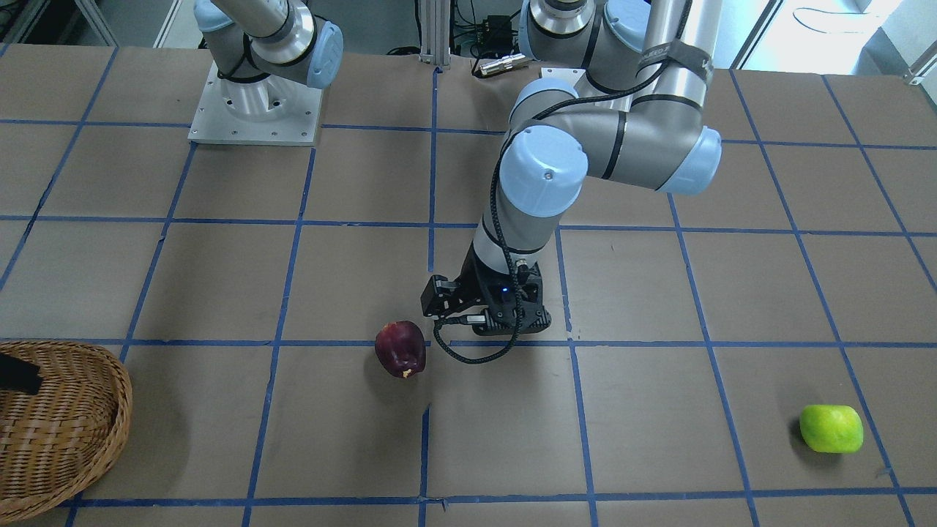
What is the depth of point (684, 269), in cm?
94.8
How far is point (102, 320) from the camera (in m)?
0.846
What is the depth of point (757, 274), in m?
0.947
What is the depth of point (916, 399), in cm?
84.0
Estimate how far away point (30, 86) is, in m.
1.096
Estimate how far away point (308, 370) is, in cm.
82.4
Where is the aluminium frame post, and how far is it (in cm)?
(435, 41), 114.5 cm
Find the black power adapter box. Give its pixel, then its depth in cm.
(496, 34), 224.2 cm
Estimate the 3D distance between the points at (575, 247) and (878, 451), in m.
0.572
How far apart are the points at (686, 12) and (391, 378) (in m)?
0.631
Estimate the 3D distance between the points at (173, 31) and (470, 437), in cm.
235.6
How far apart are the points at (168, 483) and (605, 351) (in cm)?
69.1
